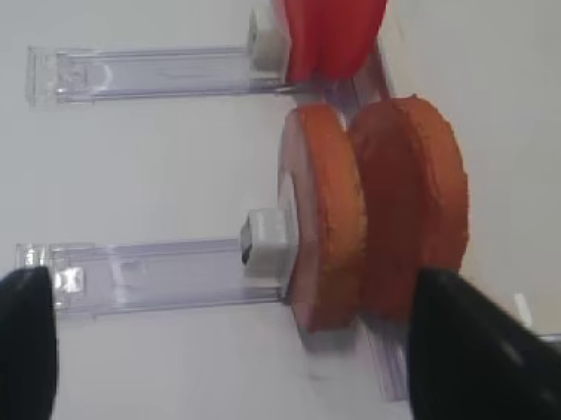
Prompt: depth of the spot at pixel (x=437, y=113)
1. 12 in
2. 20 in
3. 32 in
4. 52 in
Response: 1.

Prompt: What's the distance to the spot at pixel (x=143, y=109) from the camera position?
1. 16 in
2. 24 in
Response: 1.

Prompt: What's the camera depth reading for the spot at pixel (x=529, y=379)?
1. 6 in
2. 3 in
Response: 2.

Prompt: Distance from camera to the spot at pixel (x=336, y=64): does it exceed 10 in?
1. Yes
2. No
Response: 1.

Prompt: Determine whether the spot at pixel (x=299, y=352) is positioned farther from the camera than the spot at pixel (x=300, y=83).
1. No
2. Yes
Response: 1.

